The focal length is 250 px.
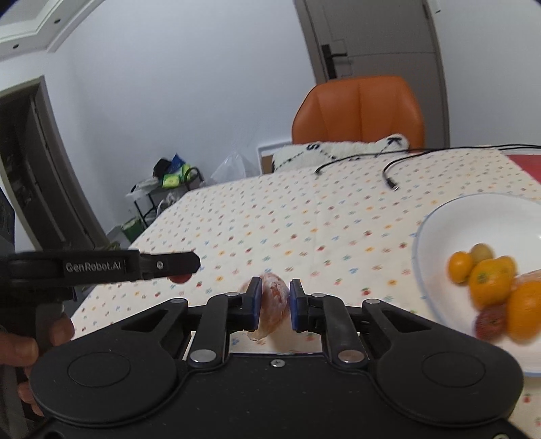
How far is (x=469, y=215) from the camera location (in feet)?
0.657

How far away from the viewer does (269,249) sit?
293 millimetres

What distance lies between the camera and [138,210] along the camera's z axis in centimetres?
194.3

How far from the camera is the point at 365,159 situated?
1.519 ft

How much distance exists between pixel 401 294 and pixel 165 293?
9.72 inches

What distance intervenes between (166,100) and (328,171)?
1679mm

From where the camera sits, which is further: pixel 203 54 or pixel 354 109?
pixel 203 54

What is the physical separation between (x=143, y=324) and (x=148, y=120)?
6.821 feet

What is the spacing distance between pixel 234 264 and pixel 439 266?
0.212 metres

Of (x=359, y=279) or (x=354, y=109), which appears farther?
(x=354, y=109)

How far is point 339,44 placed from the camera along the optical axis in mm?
1234

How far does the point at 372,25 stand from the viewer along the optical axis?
111.9cm

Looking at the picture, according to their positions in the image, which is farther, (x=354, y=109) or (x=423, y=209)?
(x=354, y=109)

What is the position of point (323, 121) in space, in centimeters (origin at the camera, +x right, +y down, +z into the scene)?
(16.0, -36.2, 84.4)

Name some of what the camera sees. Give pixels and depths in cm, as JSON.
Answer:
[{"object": "peeled pinkish citrus segment", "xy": [275, 299], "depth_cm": 12.8}, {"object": "bowl", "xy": [473, 216], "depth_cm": 19.9}]

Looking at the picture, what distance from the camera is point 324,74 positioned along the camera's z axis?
1364 millimetres

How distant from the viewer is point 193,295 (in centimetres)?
25.3

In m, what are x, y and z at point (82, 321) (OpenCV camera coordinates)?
(-0.263, 0.132, 0.244)
